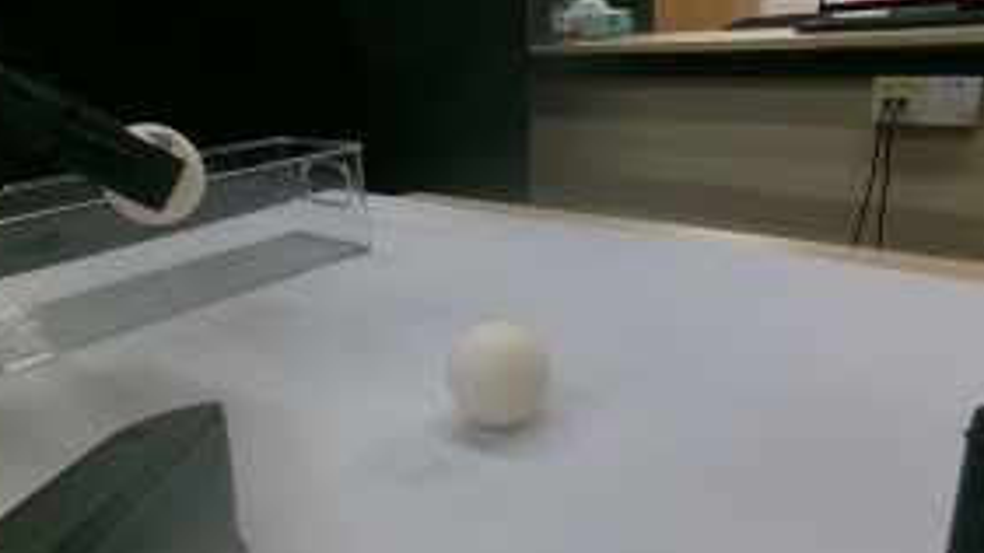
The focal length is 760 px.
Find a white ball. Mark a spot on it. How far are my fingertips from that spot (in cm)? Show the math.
Where the fingertips would meet: at (580, 439), depth ~ 11.2 cm
White ball: at (499, 355), depth ~ 27.6 cm
Forward = object depth - fingertip depth = 27.6 - 11.2 = 16.4 cm
Right of the fingertips ~ -1.6 cm
Down from the fingertips ~ -1.9 cm
Straight-line distance = sqrt(forward**2 + right**2 + down**2) = sqrt(16.4**2 + (-1.6)**2 + (-1.9)**2) = 16.6 cm
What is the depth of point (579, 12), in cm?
198.0
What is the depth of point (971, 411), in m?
0.280
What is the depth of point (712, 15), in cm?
218.9
